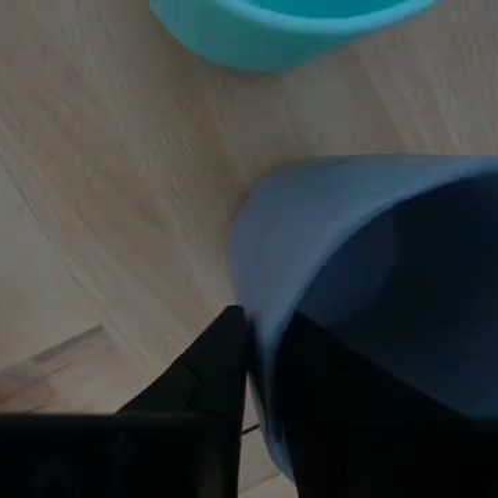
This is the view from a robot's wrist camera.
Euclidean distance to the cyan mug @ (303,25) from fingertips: 6.7 cm
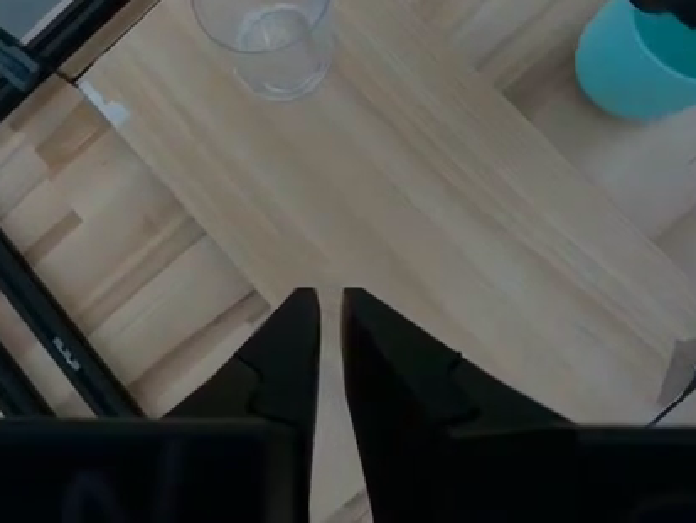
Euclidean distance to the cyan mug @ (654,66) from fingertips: 28.1 cm
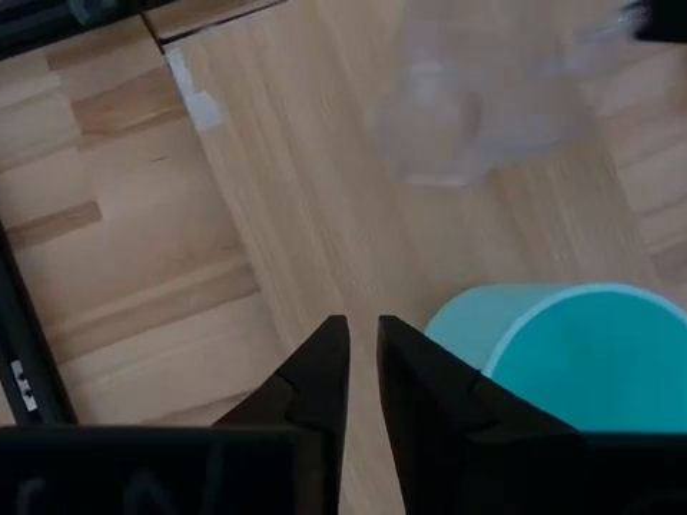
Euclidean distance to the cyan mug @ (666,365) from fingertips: 12.5 cm
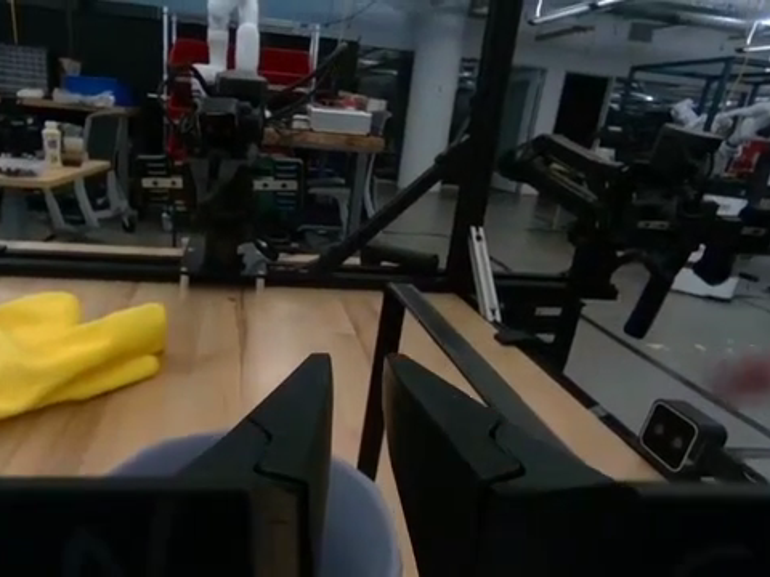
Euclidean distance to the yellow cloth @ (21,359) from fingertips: 38.6 cm
